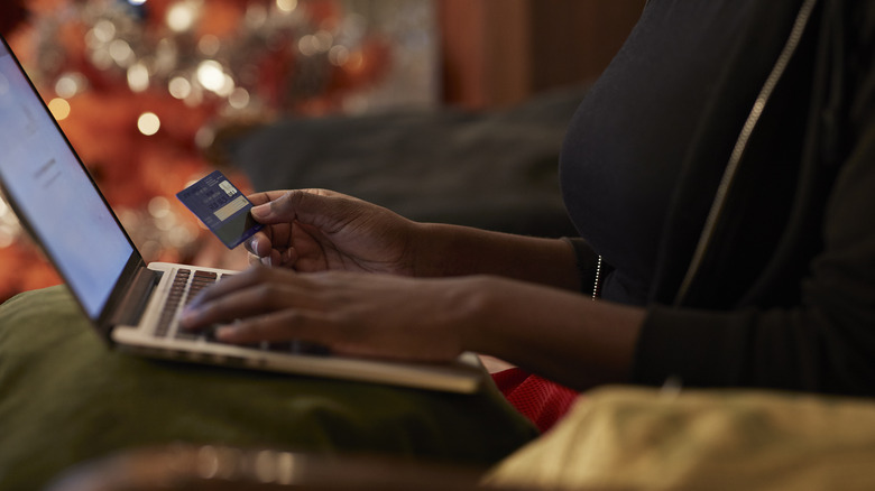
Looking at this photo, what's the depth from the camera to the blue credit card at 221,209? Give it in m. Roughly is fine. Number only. 1.19
